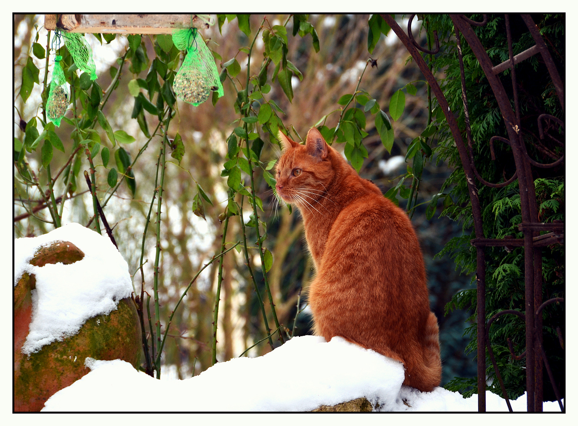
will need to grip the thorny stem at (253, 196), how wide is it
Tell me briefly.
Just about 0.009 meters.
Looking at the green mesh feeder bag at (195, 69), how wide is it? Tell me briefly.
Looks like 0.066 meters.
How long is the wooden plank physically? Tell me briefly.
Probably 0.258 meters.
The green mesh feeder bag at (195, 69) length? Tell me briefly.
Somewhere around 0.124 meters.
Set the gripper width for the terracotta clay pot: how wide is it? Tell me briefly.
About 0.271 meters across.
